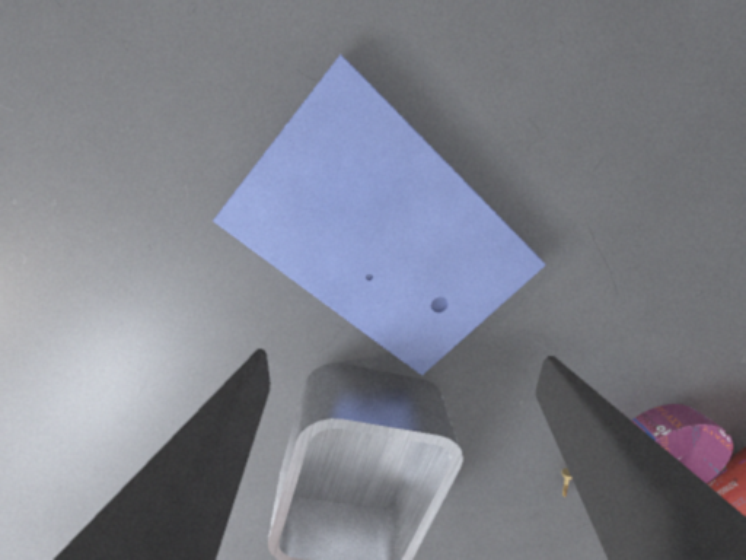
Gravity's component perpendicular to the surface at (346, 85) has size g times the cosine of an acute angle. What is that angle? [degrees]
approx. 0 degrees
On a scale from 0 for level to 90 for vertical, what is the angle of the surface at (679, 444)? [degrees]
approx. 0 degrees
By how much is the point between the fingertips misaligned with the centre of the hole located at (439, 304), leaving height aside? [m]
approx. 0.059 m
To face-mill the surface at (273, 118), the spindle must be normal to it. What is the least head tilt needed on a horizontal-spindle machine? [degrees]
approx. 90 degrees
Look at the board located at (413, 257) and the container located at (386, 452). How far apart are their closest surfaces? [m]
approx. 0.012 m
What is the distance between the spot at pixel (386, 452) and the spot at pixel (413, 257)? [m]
approx. 0.172 m
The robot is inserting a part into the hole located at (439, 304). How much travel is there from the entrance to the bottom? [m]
approx. 0.004 m
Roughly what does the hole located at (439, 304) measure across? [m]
approx. 0.012 m
